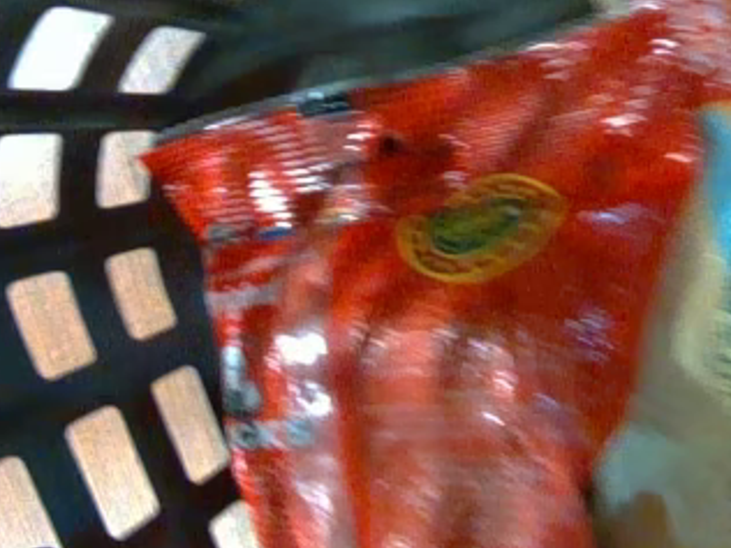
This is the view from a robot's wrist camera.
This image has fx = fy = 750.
Prompt: Could you estimate how far the point at (510, 188) is from the camera, in millimetres? Roughly is fine. Number only.
Response: 132

Prompt: How far away from the viewer does the point at (637, 502) sit, in millimetres? Roughly is fine. Number only.
Response: 136

Prompt: I want to know how far the point at (121, 514) is from the camera. Use millimetres. Roughly is fine. Number only.
Response: 157

Prompt: What's the camera depth reading for the point at (100, 389), in millimetres? Roughly is fine. Number only.
Response: 160

Prompt: how far away is the point at (84, 274) from the camera in this shot
Use millimetres. Roughly is fine. Number only.
Response: 161

